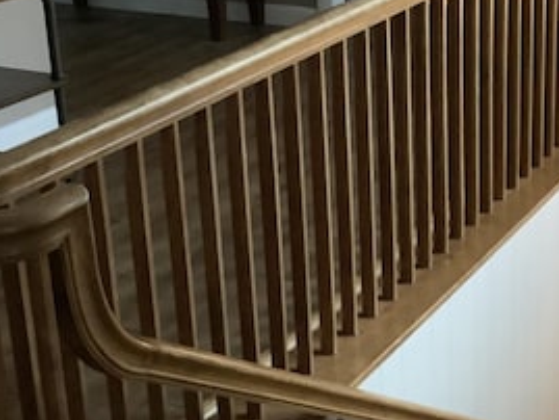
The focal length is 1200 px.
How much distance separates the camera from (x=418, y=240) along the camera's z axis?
3.04 meters

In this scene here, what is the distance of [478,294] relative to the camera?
10.5 ft

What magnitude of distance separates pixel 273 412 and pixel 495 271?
3.41ft

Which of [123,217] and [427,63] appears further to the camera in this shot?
[123,217]

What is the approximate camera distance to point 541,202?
344 cm

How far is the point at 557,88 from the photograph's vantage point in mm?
3663

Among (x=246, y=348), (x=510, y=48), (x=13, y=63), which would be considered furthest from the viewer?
(x=13, y=63)

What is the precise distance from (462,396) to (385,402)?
83cm

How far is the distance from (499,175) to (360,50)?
0.95m

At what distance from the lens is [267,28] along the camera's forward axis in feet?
18.5

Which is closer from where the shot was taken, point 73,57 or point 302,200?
point 302,200

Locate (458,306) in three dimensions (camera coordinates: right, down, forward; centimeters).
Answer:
(46, 25, 308)

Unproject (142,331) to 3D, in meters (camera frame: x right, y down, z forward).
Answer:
(-0.23, 0.20, 2.02)

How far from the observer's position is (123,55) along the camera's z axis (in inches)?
204

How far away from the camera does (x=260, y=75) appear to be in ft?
7.00

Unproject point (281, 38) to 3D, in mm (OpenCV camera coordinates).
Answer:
(4, -314, 2184)

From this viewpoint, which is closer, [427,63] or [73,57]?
[427,63]

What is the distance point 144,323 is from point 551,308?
209 centimetres

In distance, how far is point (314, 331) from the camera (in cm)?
271

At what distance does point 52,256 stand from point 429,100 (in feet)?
4.90

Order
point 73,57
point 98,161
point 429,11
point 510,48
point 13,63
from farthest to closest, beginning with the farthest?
point 73,57 → point 13,63 → point 510,48 → point 429,11 → point 98,161

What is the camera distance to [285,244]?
10.5ft

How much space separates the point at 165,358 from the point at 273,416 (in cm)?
71
